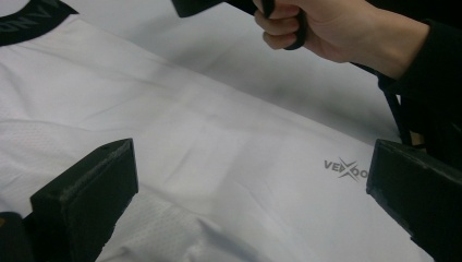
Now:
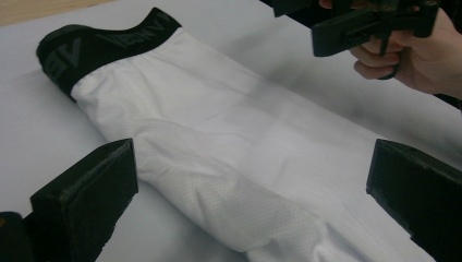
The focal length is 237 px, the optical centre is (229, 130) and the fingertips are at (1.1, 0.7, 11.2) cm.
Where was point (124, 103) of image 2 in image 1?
out of view
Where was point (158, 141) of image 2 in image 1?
[13, 145]
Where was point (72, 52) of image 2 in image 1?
out of view
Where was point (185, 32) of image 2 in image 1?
[80, 19]
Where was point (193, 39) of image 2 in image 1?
[89, 27]
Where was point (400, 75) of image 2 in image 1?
[309, 44]
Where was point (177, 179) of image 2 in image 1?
[24, 188]
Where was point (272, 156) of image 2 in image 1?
[171, 149]
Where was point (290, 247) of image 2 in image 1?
[150, 253]
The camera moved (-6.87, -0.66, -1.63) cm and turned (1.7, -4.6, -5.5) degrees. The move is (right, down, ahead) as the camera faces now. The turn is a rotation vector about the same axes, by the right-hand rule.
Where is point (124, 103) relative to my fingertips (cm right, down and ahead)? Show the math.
Same point in image 1: out of view, so can't triangulate
Depth by eye ≈ 17.5 cm
Right of the camera = (x - centre x) × depth / focal length = (124 - 229) × 17.5 / 237 = -7.8 cm
Down from the camera = (y - centre y) × depth / focal length = (103 - 130) × 17.5 / 237 = -2.0 cm
From the fingertips = (right, down, depth) - fingertips = (-7.8, -2.0, 17.5) - (1.1, 0.7, 11.2) = (-8.9, -2.7, 6.3) cm
Between the fingers? no
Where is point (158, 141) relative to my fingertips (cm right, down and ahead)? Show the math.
Same point in image 1: (13, 145)
Lens distortion: small
Without the rotation = (13, 145) rotated by (-1.7, 4.6, 5.5) degrees = (45, 132)
Disparity in x = 45 - 158 = -113 px
Pixels from centre = 45 - 229 = -184 px
Depth = (focal length × move right - pixels from centre × move ahead) / disparity = (237 × (-6.87) - (-184) × (-1.63)) / (-113) = (-1628.19 - 299.92) / (-113) = -1928.11 / (-113) = 17.1 cm
Right of the camera = (x - centre x) × depth / focal length = (158 - 229) × 17.1 / 237 = -5.1 cm
Down from the camera = (y - centre y) × depth / focal length = (141 - 130) × 17.1 / 237 = 0.8 cm
From the fingertips = (right, down, depth) - fingertips = (-5.1, 0.8, 17.1) - (1.1, 0.7, 11.2) = (-6.2, 0.1, 5.9) cm
Between the fingers? no
